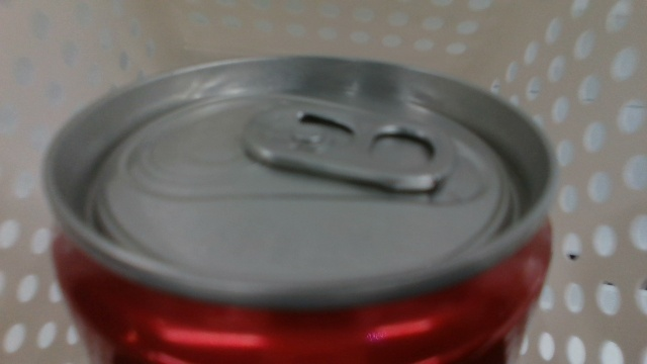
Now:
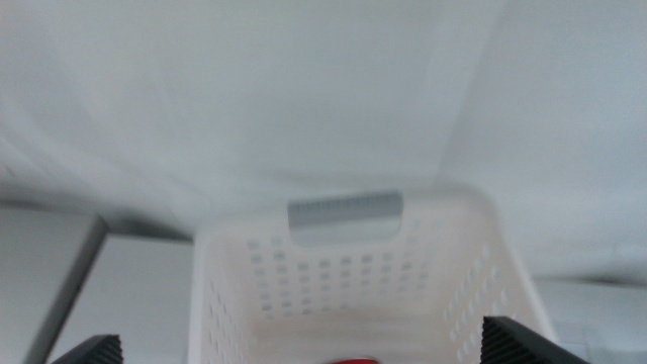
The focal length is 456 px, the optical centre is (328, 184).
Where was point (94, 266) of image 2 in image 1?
out of view
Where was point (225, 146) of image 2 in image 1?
out of view
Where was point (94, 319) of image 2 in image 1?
out of view
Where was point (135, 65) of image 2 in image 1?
out of view
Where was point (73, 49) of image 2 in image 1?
out of view
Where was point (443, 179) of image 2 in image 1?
out of view
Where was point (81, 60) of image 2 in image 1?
out of view
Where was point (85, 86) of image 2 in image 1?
out of view
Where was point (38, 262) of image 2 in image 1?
out of view
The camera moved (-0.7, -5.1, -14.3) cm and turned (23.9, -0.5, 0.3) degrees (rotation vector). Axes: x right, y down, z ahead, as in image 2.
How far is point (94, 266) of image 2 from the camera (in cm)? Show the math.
Same point in image 1: out of view, so can't triangulate
Depth by eye ≈ 42.3 cm
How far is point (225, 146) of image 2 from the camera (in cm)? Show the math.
Same point in image 1: out of view, so can't triangulate
Depth by eye ≈ 32.4 cm
